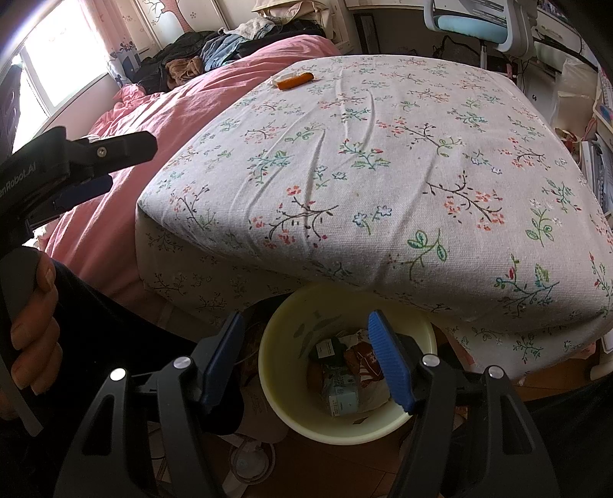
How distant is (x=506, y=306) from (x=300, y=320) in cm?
28.5

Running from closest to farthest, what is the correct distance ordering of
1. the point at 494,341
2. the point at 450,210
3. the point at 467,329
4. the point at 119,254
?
the point at 450,210
the point at 494,341
the point at 467,329
the point at 119,254

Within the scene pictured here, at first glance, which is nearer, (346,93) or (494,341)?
(494,341)

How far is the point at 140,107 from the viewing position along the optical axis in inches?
26.28

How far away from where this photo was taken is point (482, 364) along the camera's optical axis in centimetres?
20.7

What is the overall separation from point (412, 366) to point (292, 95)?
1.166 ft

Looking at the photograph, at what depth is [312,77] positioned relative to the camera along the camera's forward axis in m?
0.311

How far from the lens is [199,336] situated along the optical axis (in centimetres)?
40.6

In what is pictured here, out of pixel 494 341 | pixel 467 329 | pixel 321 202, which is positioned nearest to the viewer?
pixel 321 202

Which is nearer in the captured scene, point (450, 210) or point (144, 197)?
point (450, 210)

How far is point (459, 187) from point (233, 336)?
0.513ft

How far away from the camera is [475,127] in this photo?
0.159 m

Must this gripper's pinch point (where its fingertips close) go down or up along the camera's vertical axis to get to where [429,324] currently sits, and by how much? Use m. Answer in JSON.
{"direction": "down", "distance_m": 0.042}

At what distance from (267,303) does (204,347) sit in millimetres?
351

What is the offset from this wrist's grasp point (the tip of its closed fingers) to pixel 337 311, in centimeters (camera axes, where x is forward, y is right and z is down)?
(26.4, 5.1, 5.5)

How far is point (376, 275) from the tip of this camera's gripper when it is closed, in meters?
0.047

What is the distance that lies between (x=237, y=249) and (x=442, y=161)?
17.5 cm

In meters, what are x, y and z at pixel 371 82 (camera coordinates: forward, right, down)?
(0.265, 0.095, -0.256)

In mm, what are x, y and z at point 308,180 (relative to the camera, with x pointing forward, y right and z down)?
(160, 1, -55)

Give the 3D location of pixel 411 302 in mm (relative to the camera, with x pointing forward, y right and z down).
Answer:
(136, 66, 28)

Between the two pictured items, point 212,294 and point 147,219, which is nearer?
point 147,219

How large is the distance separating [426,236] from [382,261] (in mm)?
28

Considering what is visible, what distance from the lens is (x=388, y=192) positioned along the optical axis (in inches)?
5.36

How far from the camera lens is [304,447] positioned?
376 millimetres

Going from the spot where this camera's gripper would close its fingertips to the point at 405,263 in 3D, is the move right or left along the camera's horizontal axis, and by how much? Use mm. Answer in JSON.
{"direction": "right", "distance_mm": 51}

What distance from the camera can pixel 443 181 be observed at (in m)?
0.132

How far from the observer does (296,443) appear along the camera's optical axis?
0.383 meters
